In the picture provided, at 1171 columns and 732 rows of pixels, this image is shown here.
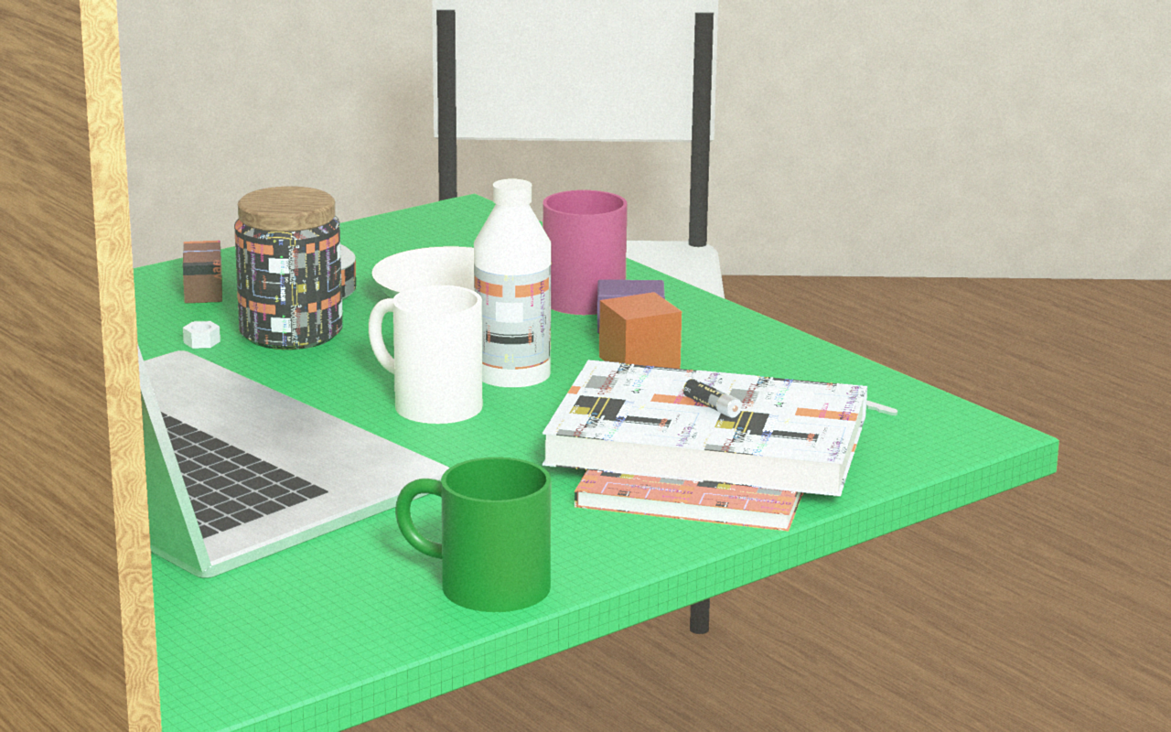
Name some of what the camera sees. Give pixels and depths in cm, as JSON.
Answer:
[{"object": "mug", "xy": [488, 532], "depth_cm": 153.5}, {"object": "box", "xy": [202, 272], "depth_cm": 207.2}]

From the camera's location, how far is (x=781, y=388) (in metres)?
1.81

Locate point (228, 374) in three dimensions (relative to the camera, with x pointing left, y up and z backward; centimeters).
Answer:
(27.9, -0.7, -189.8)

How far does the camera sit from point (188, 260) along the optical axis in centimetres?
207.8

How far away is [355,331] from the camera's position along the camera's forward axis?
79.60 inches

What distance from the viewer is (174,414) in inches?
71.78

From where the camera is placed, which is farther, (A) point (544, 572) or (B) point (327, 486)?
(B) point (327, 486)

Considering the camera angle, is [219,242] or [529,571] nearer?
[529,571]

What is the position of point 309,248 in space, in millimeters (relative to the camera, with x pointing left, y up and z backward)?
(222, 94, -1949)

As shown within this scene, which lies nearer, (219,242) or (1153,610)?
(219,242)

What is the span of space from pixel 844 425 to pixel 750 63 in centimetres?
310.8

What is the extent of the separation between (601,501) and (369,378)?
302 millimetres

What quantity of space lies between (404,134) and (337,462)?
3.15 m

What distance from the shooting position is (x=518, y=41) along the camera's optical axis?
3.58 meters

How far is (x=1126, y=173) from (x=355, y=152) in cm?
154.7

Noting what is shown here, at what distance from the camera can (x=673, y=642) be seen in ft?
11.41

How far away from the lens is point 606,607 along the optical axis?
5.187ft

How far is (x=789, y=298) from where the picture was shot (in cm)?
482.3
